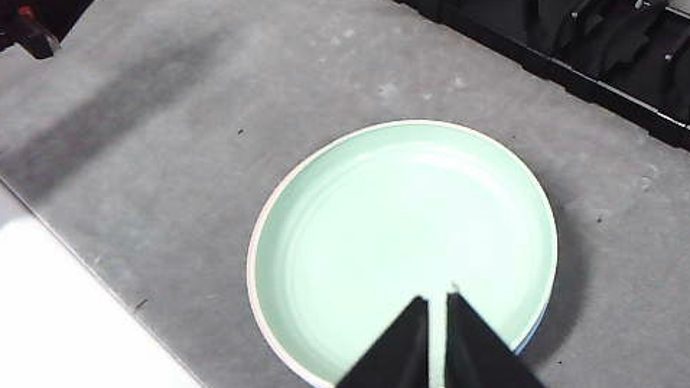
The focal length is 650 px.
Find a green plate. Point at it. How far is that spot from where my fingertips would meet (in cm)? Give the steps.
Where the fingertips would meet: pixel (439, 317), depth ≈ 12.3 cm
Green plate: pixel (409, 209), depth ≈ 47.4 cm
Forward = object depth - fingertip depth = 47.4 - 12.3 = 35.1 cm
Right of the fingertips ≈ -1.9 cm
Down from the fingertips ≈ 0.6 cm
Straight-line distance = √(forward² + right² + down²) = √(35.1² + (-1.9)² + 0.6²) = 35.2 cm
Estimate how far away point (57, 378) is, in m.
0.438
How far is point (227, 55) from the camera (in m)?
0.602
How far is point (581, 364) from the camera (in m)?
0.407
